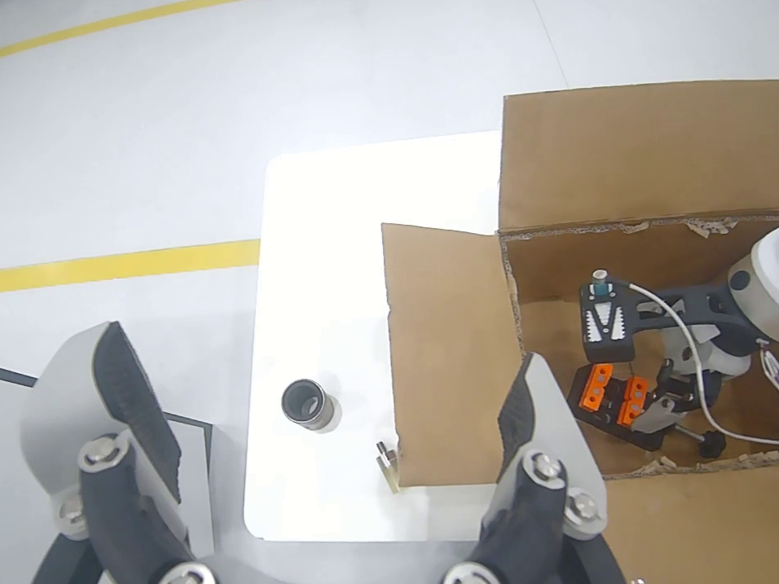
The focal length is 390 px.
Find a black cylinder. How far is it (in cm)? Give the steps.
Position in the image: (309, 404)
Edge pixels: (296, 422), (325, 391)
Size in the image = √((325 − 296)² + (422 − 391)²) = 42 px
Physical size ≈ 4.7 cm
Distance from the camera = focal length × physical size / size in the image = 390 × 4.7 / 42 = 43.6 cm
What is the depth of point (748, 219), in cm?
37.2
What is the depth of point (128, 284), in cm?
132.8
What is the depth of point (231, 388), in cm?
117.3
